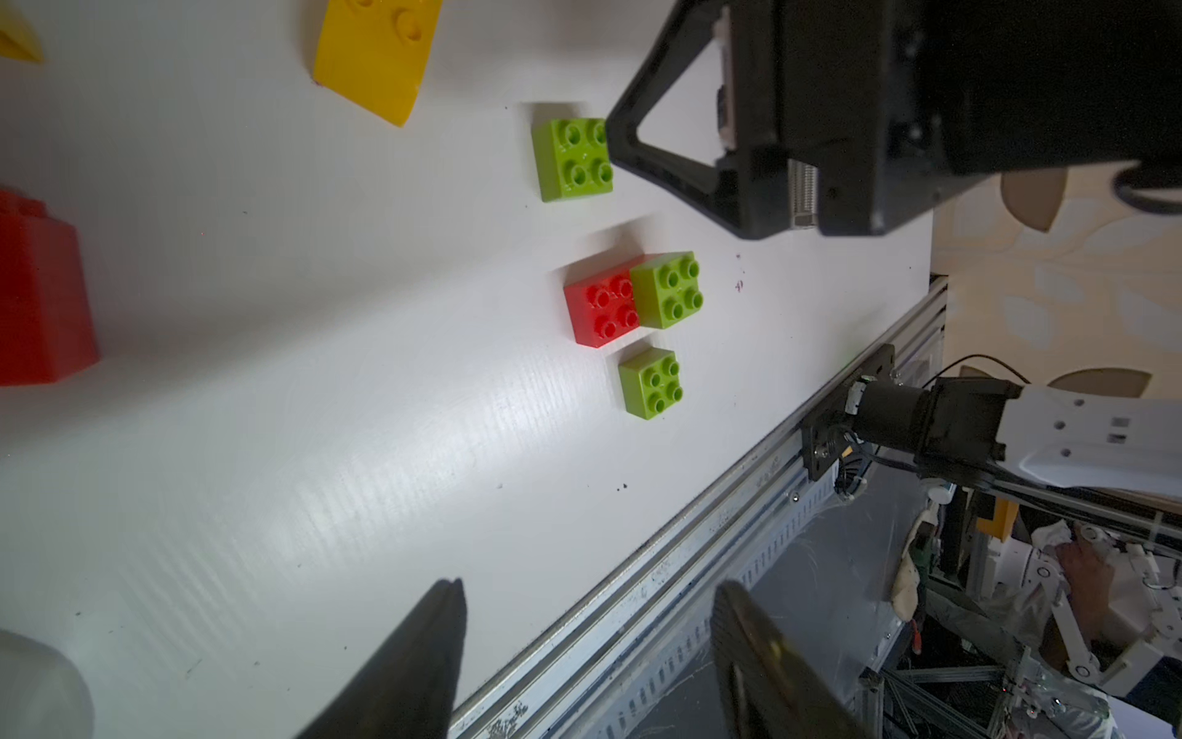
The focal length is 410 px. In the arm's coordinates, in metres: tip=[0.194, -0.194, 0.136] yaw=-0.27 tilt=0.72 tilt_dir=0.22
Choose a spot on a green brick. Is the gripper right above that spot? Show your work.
Green brick: at (576, 173)
Spot straight below the gripper: (428, 451)
Error right in the picture ~ 0.069 m
Error up in the picture ~ 0.121 m
Picture right, in the arm's axes = (cos(yaw), sin(yaw)) = (cos(-0.27), sin(-0.27)) = (0.964, -0.267)
Picture up, in the arm's axes = (-sin(yaw), cos(yaw)) = (0.267, 0.964)
Move = error right * picture right + error up * picture up = 0.069 * (0.964, -0.267) + 0.121 * (0.267, 0.964) = (0.099, 0.098) m
Goal = tip + move = (0.194, -0.194) + (0.099, 0.098) = (0.293, -0.096) m
Distance to move = sqrt(0.099**2 + 0.098**2) = 0.139 m
Lined up (within 0.02 m)? 0.139 >= 0.02, so no
